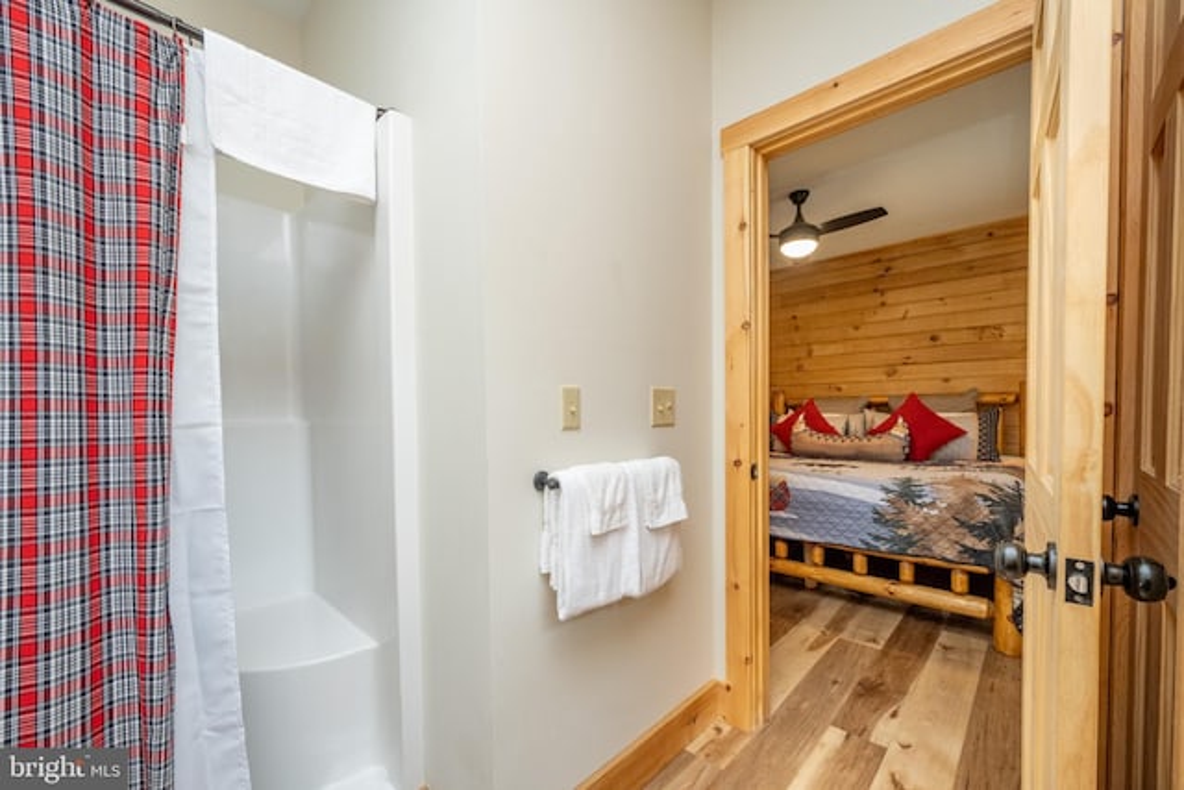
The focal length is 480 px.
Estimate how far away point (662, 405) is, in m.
1.525
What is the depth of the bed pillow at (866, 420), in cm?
397.2
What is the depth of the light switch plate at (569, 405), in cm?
126.3
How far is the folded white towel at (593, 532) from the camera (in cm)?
119.2
